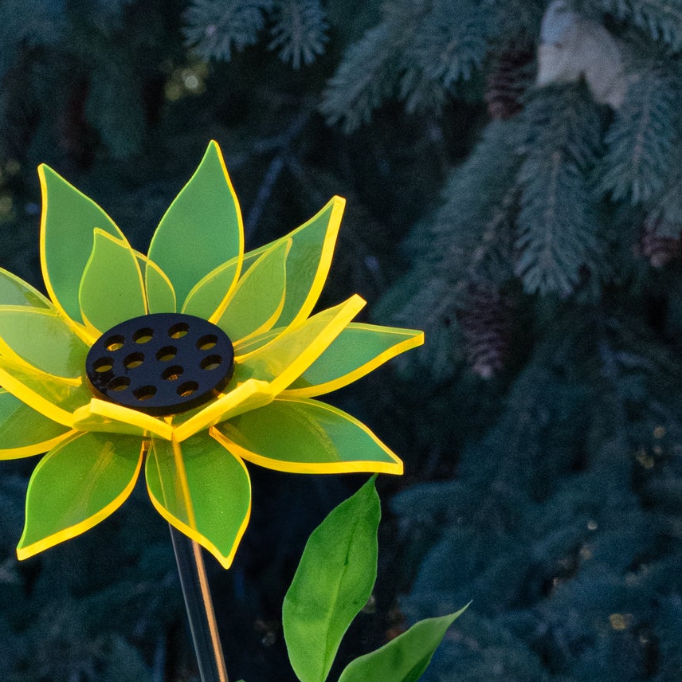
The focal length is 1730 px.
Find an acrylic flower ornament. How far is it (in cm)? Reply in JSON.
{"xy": [163, 363], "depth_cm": 64.6}
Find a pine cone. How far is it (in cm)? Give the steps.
Position in the image: (485, 329)
Opposite edges: (484, 283), (487, 379)
Size in the image = √((487 - 484)² + (379 - 283)²) = 96 px
True size ≈ 6.8 cm
Depth = focal length · true size / size in the image = 1730 · 6.8 / 96 = 122.5 cm
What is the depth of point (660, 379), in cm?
136.9
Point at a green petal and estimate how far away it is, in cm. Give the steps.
Position in the image: (306, 439)
Opposite edges: (216, 425), (401, 460)
Size in the image = √((401 - 216)² + (460 - 425)²) = 188 px
True size ≈ 7.0 cm
Depth = focal length · true size / size in the image = 1730 · 7.0 / 188 = 64.4 cm
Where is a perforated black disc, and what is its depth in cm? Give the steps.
Position in the image: (161, 362)
Opposite edges: (86, 368), (233, 358)
Size in the image = √((233 - 86)² + (368 - 358)²) = 147 px
True size ≈ 5.5 cm
Depth = focal length · true size / size in the image = 1730 · 5.5 / 147 = 64.7 cm
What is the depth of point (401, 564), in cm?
144.3
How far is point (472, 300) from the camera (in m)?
1.216
